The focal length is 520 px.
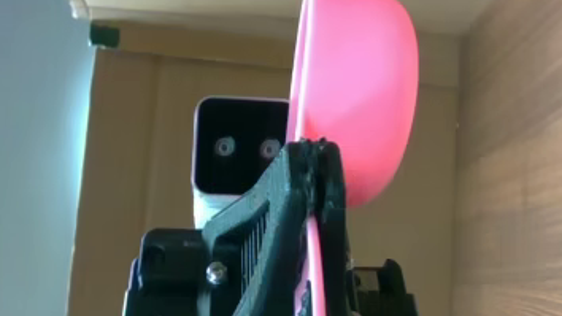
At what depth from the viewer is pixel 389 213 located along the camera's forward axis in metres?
1.01

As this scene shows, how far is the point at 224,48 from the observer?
1.05 m

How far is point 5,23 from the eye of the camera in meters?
2.40

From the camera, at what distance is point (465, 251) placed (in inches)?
36.78

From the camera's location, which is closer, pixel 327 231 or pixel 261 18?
pixel 327 231

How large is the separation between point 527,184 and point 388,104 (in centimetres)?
70.3

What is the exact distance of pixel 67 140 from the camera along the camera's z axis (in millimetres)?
2355

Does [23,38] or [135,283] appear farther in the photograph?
[23,38]

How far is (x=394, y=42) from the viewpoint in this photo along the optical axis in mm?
137

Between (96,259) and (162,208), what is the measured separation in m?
0.16

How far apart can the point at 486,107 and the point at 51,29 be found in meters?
2.13

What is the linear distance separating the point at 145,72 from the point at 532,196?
29.07 inches

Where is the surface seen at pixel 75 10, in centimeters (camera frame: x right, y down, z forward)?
(-42.4, -30.4, 106.1)

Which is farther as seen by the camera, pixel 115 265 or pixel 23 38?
pixel 23 38

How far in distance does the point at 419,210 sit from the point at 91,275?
651mm

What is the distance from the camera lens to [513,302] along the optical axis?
75.3 cm

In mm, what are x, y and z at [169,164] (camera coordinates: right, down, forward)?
(-223, 13, 1016)

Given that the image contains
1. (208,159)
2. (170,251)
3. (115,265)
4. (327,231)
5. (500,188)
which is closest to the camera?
(327,231)

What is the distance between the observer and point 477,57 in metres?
0.98

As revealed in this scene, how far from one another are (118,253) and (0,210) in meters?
1.64

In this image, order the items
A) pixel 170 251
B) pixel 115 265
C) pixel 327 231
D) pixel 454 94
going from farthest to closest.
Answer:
1. pixel 454 94
2. pixel 115 265
3. pixel 170 251
4. pixel 327 231

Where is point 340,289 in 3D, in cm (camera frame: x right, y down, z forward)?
(1.2, 2.7, 10.4)

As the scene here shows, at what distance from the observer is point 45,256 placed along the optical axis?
2.29 metres
